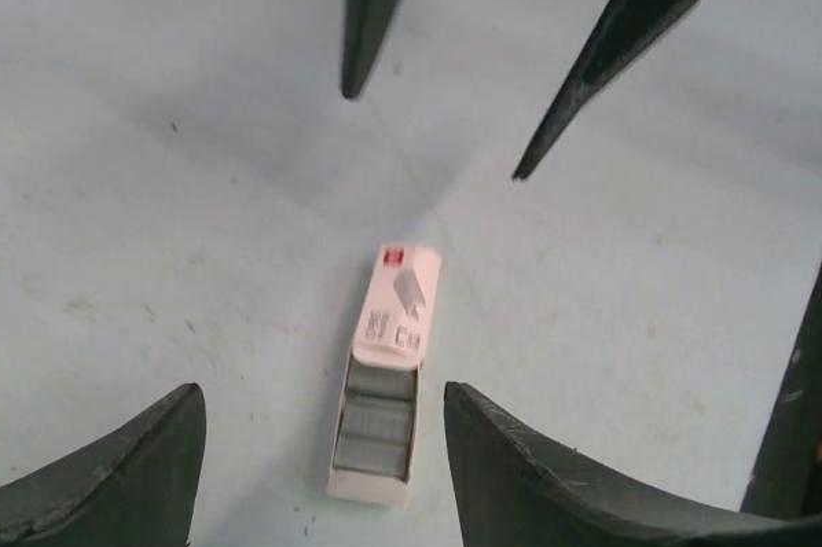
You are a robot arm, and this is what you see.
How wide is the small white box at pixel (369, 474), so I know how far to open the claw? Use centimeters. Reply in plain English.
The width across the small white box at pixel (369, 474) works out to 2.9 cm.
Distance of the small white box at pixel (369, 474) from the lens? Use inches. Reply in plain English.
In camera coordinates, the small white box at pixel (369, 474) has a depth of 8.6 in.
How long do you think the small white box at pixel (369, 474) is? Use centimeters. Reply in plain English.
The estimated length of the small white box at pixel (369, 474) is 10.9 cm.
